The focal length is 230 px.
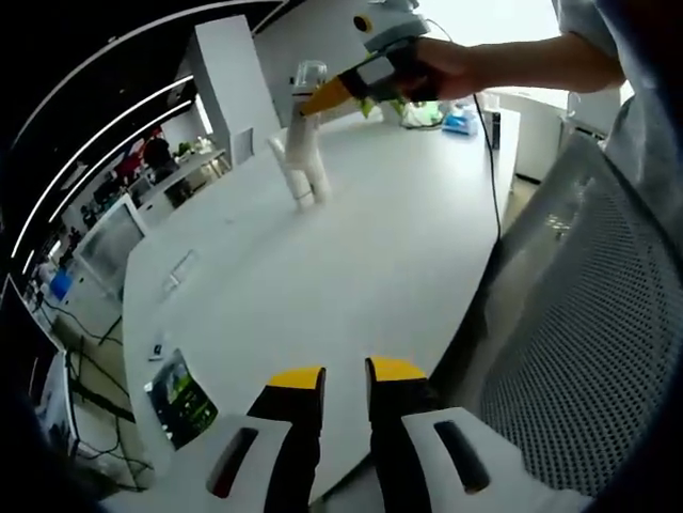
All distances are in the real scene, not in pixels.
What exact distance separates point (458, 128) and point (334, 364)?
34.31 inches

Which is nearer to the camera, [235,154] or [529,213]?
[529,213]

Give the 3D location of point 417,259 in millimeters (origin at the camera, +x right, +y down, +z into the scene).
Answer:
(105, 4, 319)

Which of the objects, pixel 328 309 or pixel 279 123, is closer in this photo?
pixel 328 309

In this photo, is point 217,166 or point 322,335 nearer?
point 322,335

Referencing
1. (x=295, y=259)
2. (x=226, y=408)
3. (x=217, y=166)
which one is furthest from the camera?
(x=217, y=166)

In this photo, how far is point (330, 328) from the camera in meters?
0.270

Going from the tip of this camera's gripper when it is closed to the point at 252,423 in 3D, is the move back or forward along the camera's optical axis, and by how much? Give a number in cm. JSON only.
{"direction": "back", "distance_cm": 7.0}

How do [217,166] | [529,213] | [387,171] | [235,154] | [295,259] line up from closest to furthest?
[529,213] → [295,259] → [387,171] → [235,154] → [217,166]

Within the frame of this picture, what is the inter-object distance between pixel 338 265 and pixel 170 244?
61.5cm

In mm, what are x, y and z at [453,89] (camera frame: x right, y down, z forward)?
(123, -191, 186)

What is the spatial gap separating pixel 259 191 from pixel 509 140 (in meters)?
0.939

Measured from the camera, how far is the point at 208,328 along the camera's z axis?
0.304 metres

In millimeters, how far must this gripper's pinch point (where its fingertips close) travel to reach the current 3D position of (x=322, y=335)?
150

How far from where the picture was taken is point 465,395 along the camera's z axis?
171mm

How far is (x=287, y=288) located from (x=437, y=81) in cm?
34.6

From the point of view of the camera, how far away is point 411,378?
84 mm

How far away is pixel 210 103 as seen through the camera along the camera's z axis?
6.529 ft

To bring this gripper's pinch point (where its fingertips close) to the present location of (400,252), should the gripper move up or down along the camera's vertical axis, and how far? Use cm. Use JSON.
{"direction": "up", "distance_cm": 5.6}

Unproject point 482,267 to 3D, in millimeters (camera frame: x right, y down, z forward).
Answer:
(194, 16, 279)

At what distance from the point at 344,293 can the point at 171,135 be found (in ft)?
19.348

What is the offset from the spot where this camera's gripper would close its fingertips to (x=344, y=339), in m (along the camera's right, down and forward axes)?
(0.001, 0.047, 0.131)

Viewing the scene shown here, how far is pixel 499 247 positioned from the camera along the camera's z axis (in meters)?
0.291

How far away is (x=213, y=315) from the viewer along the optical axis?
32.2cm

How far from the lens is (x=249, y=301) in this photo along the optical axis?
1.081ft

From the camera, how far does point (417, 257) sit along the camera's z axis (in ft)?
1.059

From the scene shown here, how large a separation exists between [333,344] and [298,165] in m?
0.203
